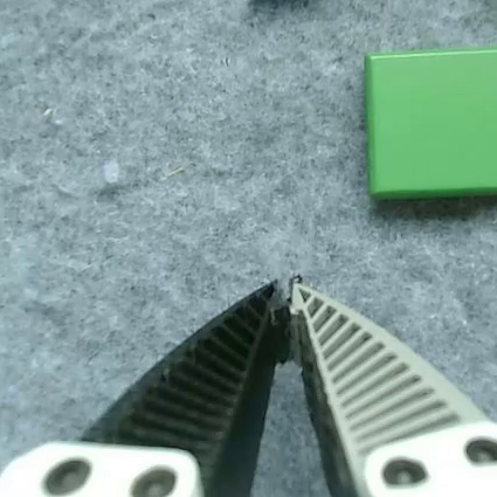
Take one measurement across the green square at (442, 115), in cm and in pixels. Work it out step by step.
Real span ~ 3.5 cm
Opposite edges: (439, 50), (446, 196)
Span in the image = sqrt((446 - 439)**2 + (196 - 50)**2) = 146 px
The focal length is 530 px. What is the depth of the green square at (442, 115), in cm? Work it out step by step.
Distance from the camera = focal length * real span / span in the image = 530 * 3.5 / 146 = 12.7 cm
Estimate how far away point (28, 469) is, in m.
0.070
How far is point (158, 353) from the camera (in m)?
0.136
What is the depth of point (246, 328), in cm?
11.2
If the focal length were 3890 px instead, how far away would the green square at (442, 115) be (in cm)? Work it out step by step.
Distance from the camera = focal length * real span / span in the image = 3890 * 3.5 / 146 = 93.3 cm
